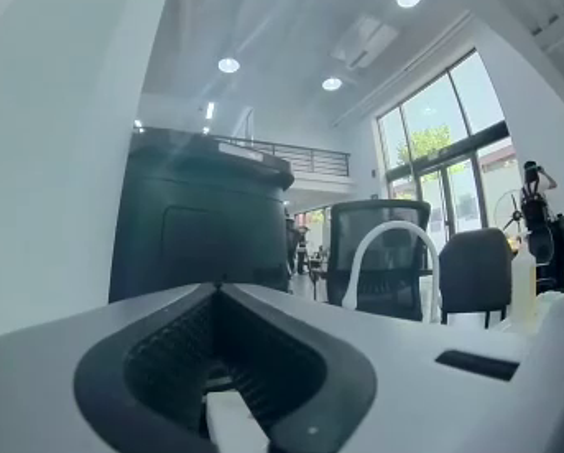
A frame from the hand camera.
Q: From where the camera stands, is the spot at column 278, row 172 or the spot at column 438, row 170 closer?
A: the spot at column 278, row 172
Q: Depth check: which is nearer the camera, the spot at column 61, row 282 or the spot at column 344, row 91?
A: the spot at column 61, row 282
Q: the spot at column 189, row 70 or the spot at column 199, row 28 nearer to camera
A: the spot at column 199, row 28
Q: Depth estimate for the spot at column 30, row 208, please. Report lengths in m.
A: 0.19 m
